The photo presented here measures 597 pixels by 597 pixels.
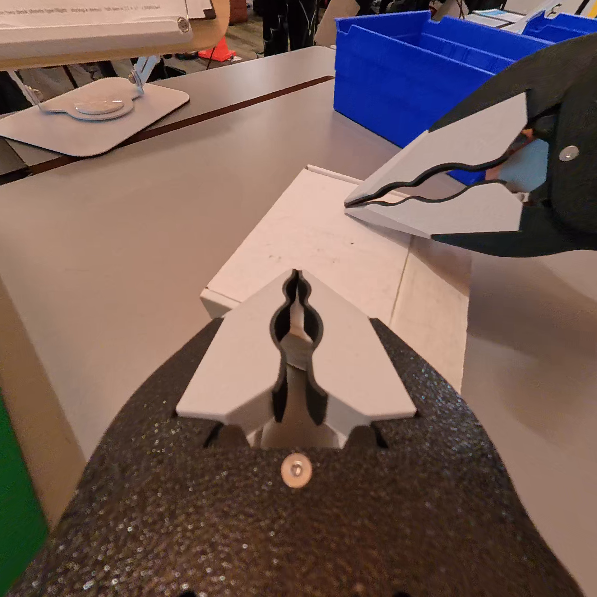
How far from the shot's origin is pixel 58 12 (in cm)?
22.7

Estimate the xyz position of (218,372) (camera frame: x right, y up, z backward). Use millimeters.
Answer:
(-24, -22, -75)

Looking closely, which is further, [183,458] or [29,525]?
[29,525]

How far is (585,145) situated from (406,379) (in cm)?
13.1

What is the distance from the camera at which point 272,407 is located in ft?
0.234

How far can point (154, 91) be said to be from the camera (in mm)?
410

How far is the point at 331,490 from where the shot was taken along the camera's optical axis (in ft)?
0.155

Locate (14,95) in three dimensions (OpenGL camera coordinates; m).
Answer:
(-1.463, 1.044, -1.291)

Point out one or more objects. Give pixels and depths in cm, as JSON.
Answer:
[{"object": "grey table", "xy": [129, 242], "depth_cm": 23.2}, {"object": "white mailer box", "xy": [323, 239], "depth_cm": 17.3}, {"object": "stand", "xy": [97, 113], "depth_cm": 34.5}]

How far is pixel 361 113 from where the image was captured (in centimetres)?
38.5

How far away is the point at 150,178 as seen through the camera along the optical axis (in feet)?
0.945

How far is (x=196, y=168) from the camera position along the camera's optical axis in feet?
1.002

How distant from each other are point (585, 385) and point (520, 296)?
0.078m

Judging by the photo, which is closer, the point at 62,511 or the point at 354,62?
the point at 62,511

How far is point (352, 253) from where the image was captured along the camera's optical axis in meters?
0.168

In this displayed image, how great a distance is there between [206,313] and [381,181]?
157mm

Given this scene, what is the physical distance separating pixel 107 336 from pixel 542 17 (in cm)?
99.0

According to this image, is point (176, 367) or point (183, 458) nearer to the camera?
point (183, 458)
